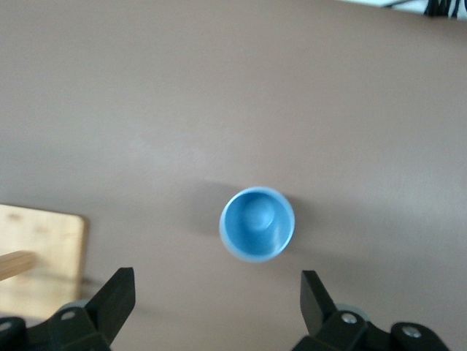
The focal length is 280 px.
* **Euclidean distance to the light-blue cup from fingertips:** 9.8 inches.
